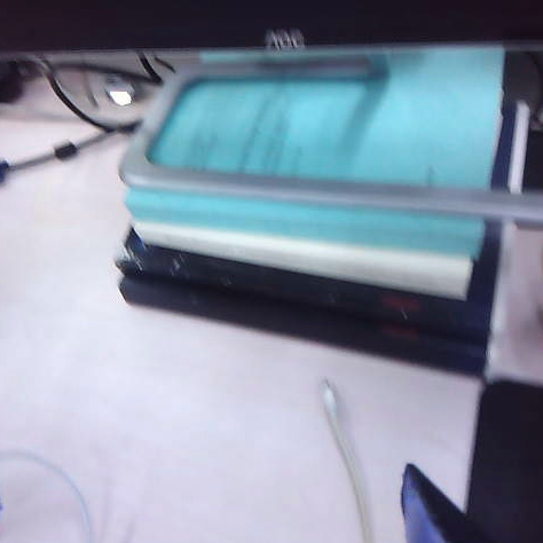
distance from camera to the turquoise top book at (x=414, y=120) (meters)	0.369
the turquoise top book at (x=414, y=120) offset from gripper (L/R) (meters)	right 0.117
